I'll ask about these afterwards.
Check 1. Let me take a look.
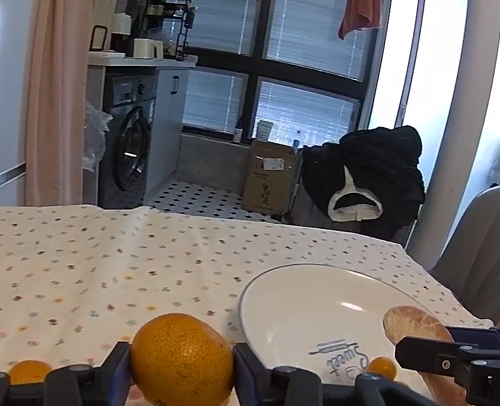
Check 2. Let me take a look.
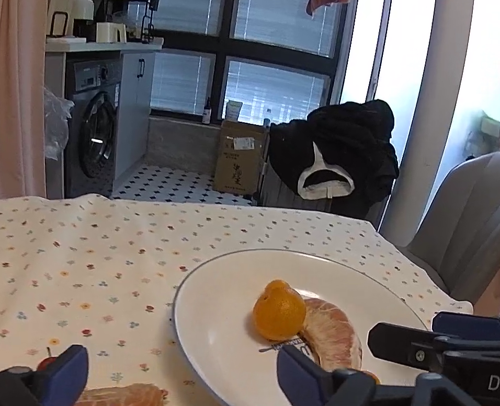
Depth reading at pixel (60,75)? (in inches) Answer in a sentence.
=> I'd estimate 53.1 in.
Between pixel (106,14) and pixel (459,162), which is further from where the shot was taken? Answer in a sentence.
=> Pixel (106,14) is the farther one.
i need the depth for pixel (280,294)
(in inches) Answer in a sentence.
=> I'd estimate 11.3 in.
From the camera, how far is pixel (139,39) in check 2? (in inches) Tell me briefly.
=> 93.5 in or so.
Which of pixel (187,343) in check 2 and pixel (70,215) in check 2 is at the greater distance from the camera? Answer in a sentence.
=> Pixel (70,215) in check 2 lies farther out.
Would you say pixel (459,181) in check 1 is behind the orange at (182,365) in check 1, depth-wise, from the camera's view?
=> yep
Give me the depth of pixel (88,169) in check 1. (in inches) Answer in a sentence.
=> The camera is 57.7 in from pixel (88,169) in check 1.
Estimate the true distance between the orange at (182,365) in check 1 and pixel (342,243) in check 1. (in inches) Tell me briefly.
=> 18.5 in
